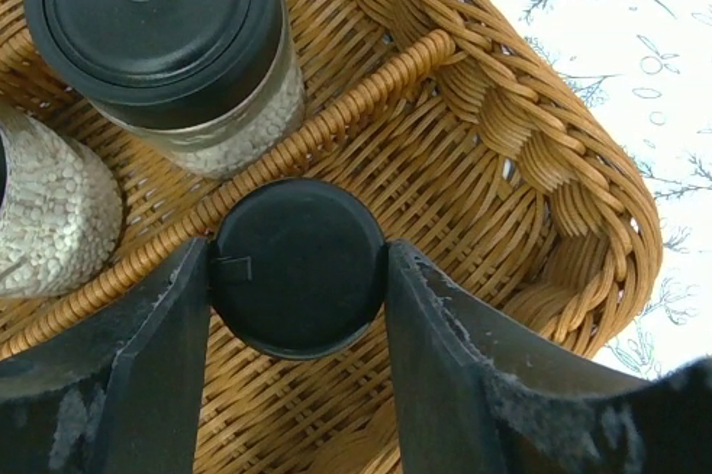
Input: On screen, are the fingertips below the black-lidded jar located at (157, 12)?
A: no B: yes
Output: B
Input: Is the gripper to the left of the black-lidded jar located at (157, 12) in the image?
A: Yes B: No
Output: B
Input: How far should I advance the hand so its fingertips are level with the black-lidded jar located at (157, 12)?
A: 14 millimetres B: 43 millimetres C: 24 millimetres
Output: B
